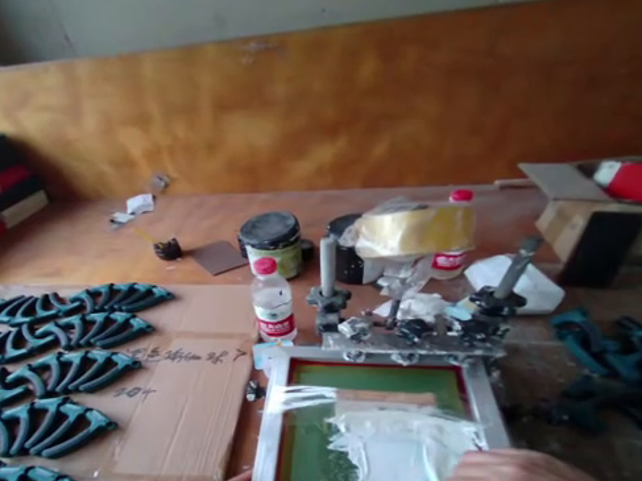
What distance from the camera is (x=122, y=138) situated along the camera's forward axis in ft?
4.098

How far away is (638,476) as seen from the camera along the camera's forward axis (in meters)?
0.473

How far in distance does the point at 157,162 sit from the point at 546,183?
3.360ft

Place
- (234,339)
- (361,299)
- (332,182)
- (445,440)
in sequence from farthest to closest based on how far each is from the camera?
(332,182), (361,299), (234,339), (445,440)

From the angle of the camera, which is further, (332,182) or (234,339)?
(332,182)

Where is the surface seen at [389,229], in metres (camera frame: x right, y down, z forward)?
(0.061, -0.010, 0.412)

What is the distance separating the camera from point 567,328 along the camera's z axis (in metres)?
0.709

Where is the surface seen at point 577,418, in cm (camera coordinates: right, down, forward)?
(33.2, 30.8, 53.2)

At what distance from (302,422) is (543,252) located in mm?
800

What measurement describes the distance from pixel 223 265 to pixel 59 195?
920 millimetres

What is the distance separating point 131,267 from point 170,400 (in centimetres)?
51.6

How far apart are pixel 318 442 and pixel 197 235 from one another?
83.2cm

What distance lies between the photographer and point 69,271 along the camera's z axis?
0.928 m

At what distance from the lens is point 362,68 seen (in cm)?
110.8

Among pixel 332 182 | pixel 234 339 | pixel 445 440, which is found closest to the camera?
pixel 445 440

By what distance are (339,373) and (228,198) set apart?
995 mm

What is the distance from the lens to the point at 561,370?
62.8 centimetres

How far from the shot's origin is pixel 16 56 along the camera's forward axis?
145.1 cm

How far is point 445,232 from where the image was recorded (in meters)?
0.399

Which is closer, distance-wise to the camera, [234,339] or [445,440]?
[445,440]

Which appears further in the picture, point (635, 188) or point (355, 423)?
point (635, 188)

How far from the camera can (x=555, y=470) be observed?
10.97 inches

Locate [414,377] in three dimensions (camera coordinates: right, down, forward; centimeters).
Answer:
(11.8, 22.7, 49.7)
